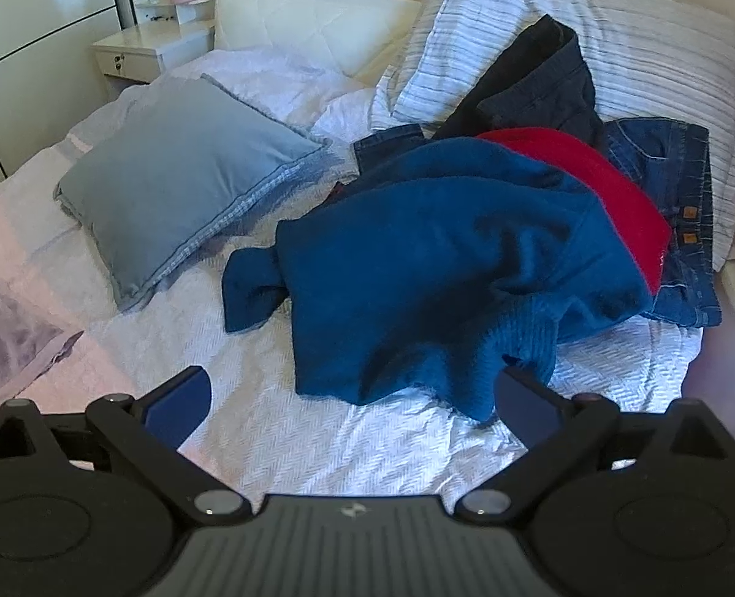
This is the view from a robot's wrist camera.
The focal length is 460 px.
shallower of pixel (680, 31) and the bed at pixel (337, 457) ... the bed at pixel (337, 457)
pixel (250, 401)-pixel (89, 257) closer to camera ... pixel (250, 401)
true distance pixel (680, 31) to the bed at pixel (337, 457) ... 88.9 centimetres
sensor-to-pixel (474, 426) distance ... 50.4 centimetres
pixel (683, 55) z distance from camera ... 58.9 centimetres
